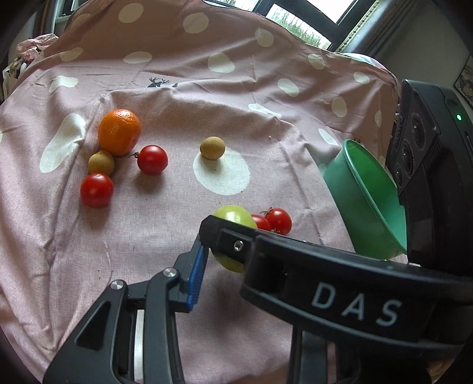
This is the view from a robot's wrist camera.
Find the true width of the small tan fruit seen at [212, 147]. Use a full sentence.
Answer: In reality, the small tan fruit seen at [212, 147] is 28 millimeters wide.
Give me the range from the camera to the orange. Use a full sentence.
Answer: The estimated depth of the orange from the camera is 131 millimeters.
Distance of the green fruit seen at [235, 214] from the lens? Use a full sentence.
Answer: The estimated depth of the green fruit seen at [235, 214] from the camera is 118 millimeters.
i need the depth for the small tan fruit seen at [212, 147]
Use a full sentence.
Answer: From the viewpoint of this photo, the small tan fruit seen at [212, 147] is 190 millimeters away.
